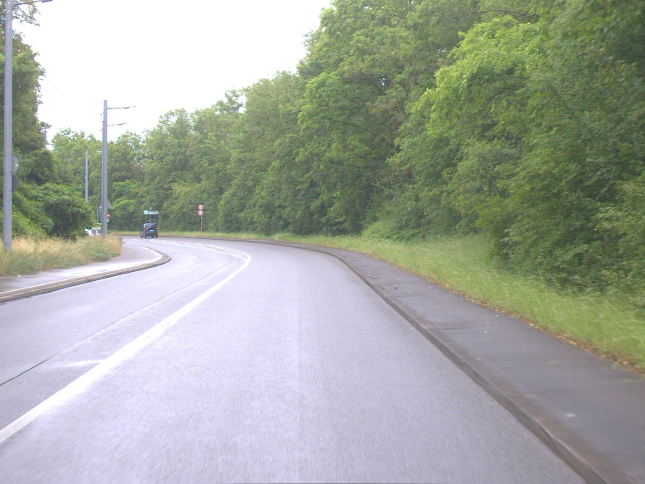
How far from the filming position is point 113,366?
48.2 feet

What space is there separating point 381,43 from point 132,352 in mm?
63866

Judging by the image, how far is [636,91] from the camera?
25.6 m

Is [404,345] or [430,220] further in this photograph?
[430,220]

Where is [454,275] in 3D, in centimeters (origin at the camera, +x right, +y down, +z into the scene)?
(283, 72, 2956)

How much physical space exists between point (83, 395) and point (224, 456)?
142 inches

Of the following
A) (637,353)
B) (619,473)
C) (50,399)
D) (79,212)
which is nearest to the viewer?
(619,473)

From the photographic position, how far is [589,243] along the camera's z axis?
2536 centimetres

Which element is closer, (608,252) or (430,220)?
(608,252)

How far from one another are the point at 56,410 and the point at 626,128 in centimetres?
1584

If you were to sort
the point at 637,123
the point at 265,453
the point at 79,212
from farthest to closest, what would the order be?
1. the point at 79,212
2. the point at 637,123
3. the point at 265,453

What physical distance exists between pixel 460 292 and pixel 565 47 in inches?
204

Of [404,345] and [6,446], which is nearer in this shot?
[6,446]

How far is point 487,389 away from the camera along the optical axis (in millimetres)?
12353

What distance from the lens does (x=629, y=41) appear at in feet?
88.2

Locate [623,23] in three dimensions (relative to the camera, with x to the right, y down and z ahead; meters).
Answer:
(5.74, -4.14, 26.34)

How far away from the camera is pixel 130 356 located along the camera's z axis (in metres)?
15.8

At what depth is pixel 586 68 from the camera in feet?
81.7

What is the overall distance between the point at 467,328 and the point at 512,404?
6751mm

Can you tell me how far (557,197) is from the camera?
86.6ft

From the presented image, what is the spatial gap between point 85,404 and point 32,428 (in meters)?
1.26

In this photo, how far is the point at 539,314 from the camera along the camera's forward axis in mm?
18764

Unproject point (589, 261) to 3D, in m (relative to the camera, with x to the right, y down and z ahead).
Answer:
(4.83, 0.35, 25.02)
